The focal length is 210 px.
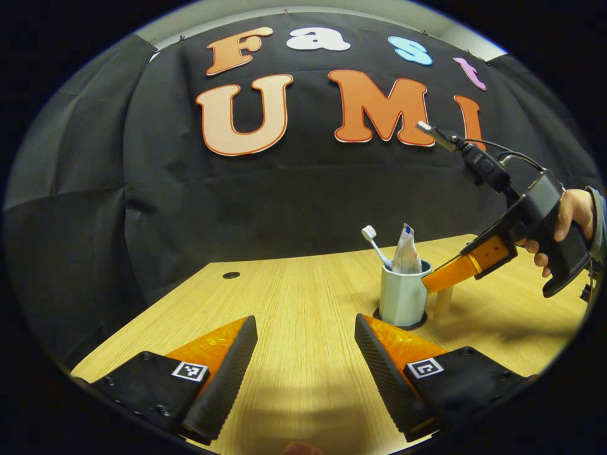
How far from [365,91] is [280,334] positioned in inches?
29.20

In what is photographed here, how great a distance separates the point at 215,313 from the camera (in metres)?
0.360

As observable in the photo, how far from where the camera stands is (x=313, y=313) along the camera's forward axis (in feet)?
1.194

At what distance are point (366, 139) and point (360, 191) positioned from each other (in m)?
0.185

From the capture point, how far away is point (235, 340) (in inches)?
3.84

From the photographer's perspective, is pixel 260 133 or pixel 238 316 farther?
pixel 260 133

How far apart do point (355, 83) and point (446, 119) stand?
373mm

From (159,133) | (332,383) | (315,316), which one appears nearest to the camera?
(332,383)

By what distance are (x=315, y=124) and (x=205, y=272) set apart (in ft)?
1.991

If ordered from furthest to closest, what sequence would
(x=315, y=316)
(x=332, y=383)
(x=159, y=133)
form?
1. (x=159, y=133)
2. (x=315, y=316)
3. (x=332, y=383)

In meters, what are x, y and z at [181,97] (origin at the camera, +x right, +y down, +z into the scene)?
(-0.411, -0.509, 0.452)

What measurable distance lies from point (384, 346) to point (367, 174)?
0.578 m

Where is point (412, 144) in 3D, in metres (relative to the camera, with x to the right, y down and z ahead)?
(0.357, -0.313, 0.544)

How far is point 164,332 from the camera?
0.266 meters

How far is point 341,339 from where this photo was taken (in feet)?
0.912

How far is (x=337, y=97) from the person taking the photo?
1.566 ft

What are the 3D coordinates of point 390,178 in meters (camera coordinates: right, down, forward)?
(0.278, -0.179, 0.588)

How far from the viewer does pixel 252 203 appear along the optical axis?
0.587 meters

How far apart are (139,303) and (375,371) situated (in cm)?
78.1

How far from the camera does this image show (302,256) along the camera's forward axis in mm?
654

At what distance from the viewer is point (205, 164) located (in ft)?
1.766

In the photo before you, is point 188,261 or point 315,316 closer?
point 315,316

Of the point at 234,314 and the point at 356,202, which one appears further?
the point at 356,202
